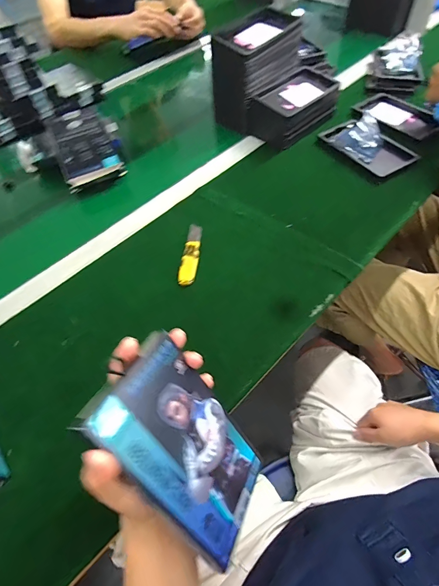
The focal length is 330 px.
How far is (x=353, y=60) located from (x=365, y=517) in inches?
43.02

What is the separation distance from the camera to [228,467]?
280mm

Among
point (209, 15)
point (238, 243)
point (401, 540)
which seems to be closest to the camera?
point (401, 540)

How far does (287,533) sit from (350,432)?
6.99 inches

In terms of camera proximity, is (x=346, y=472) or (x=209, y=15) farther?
(x=209, y=15)

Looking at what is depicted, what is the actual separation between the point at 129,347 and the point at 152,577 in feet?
0.608

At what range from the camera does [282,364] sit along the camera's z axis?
3.215ft

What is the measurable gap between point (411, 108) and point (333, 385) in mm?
560

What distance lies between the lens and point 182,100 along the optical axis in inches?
55.71

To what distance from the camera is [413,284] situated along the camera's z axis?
692 millimetres

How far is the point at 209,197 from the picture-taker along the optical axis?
55.2 centimetres

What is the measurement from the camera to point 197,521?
242 millimetres

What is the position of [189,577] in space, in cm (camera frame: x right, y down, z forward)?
(-2.5, 23.9, 27.5)

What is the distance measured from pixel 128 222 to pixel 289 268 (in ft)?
0.935

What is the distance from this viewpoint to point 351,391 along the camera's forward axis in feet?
2.051

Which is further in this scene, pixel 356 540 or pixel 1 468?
pixel 1 468

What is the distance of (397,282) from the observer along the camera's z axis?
2.330 ft

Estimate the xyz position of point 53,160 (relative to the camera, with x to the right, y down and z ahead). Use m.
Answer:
(-0.308, -0.246, 0.607)

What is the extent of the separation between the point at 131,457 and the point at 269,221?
15.40 inches

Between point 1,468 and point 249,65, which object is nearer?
point 1,468

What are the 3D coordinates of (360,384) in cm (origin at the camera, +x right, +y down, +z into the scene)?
(26.7, 17.3, 62.3)

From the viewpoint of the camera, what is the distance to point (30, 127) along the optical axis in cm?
71.5

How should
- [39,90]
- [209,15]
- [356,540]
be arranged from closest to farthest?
[356,540]
[39,90]
[209,15]
